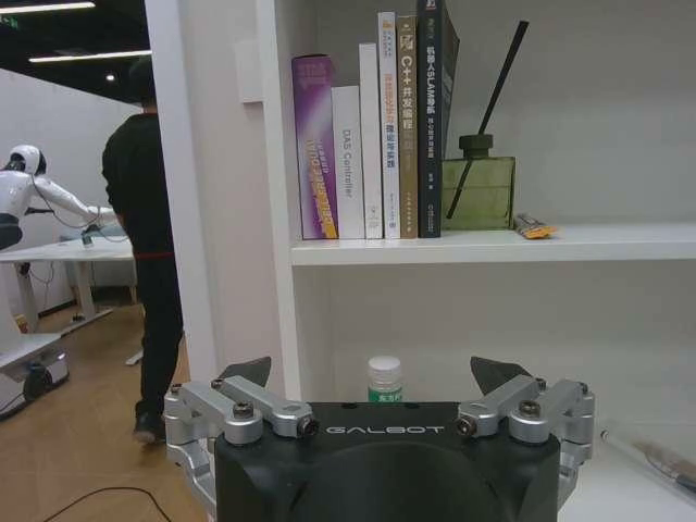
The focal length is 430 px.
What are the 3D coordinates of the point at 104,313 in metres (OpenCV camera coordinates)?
(-2.186, 0.414, 3.804)

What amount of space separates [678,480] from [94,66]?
224.02 inches

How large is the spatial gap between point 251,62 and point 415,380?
57.0cm

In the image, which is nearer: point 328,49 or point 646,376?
point 328,49

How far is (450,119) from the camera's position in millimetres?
634

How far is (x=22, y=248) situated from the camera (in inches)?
138.87

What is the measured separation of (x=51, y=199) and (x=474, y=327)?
2599 mm

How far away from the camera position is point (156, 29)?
64.9 centimetres

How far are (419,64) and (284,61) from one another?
141 millimetres

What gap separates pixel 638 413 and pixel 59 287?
177.09 inches

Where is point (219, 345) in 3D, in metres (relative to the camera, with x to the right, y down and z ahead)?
(-0.231, 0.138, 0.757)

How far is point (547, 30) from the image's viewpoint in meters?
0.593

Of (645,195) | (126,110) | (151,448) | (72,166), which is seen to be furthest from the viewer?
(126,110)

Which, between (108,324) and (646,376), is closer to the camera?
(646,376)

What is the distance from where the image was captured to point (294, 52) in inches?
18.81

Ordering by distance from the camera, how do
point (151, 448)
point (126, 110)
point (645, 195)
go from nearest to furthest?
point (645, 195) < point (151, 448) < point (126, 110)

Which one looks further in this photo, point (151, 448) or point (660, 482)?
point (151, 448)

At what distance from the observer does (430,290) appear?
0.688 metres

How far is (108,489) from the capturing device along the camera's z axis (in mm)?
1671

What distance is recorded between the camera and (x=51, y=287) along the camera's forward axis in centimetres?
382.8

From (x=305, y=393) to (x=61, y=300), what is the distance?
4.324m

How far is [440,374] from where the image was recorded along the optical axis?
0.716m

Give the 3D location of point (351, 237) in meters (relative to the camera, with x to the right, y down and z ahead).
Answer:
(0.003, -0.035, 0.500)
